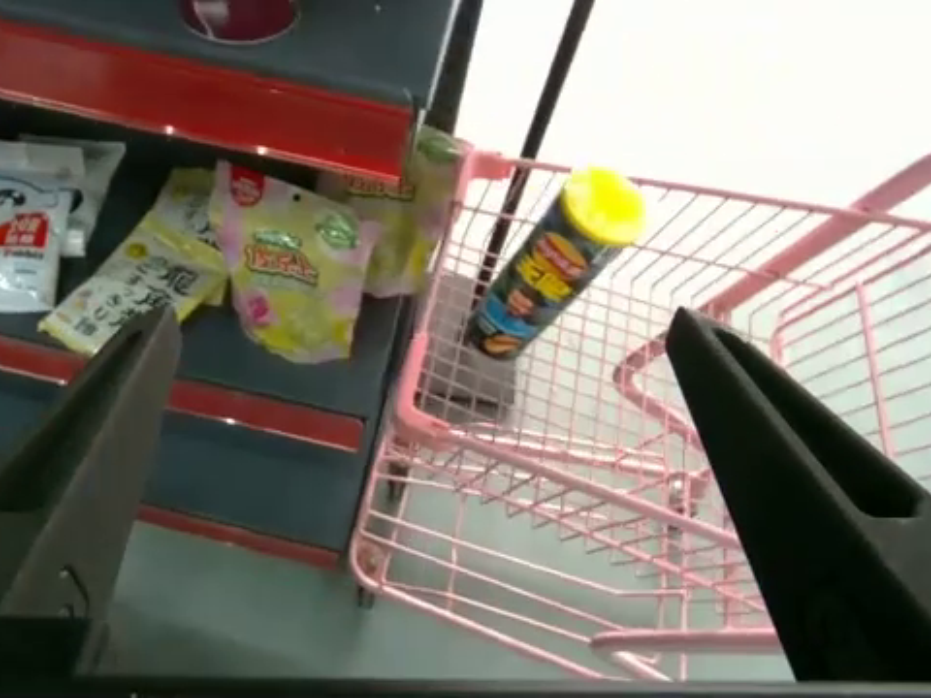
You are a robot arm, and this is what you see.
Q: Estimate the camera's range to the yellow lid near x=600, y=196. Tell me briefly.
A: Estimated at 466 mm.
Q: Can you estimate how wide the yellow lid near x=600, y=196 actually is? Tell me briefly.
A: 64 mm wide.
